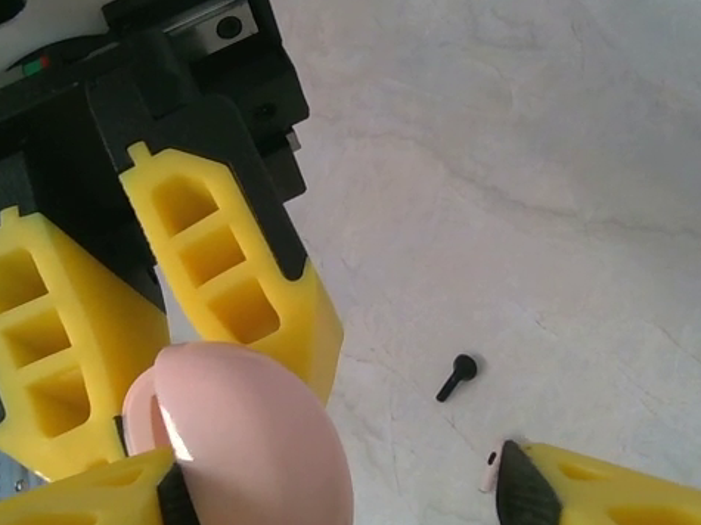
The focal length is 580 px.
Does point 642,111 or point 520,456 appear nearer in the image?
point 520,456

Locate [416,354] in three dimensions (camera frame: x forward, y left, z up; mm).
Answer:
(379, -43, -60)

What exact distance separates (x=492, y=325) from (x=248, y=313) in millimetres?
282

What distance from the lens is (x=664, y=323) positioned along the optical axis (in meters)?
0.32

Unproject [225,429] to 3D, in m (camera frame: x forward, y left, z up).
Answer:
(0.079, 0.017, -0.023)

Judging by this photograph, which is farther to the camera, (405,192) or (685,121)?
(405,192)

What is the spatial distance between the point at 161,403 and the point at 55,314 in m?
0.04

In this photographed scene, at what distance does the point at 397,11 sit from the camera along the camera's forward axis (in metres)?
0.54

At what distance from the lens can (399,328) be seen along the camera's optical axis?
1.289ft

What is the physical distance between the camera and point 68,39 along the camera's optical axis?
4.88 inches

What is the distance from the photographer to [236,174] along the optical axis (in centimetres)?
10.7

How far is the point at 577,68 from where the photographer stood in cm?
42.6

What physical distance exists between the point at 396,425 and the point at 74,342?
0.940 feet

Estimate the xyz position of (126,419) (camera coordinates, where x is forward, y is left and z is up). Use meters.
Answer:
(0.098, 0.038, -0.027)

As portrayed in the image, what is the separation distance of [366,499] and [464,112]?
0.951 ft

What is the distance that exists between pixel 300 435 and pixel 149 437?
3.1 cm

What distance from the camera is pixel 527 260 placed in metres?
0.38

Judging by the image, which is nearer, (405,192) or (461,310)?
(461,310)

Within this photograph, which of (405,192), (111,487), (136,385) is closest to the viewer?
(111,487)

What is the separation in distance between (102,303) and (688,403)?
11.79 inches

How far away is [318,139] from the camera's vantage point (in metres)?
0.51

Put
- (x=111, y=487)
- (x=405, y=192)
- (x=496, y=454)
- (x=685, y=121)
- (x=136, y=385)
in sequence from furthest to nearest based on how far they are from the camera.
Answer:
(x=405, y=192), (x=685, y=121), (x=496, y=454), (x=136, y=385), (x=111, y=487)

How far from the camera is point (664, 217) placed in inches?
13.76
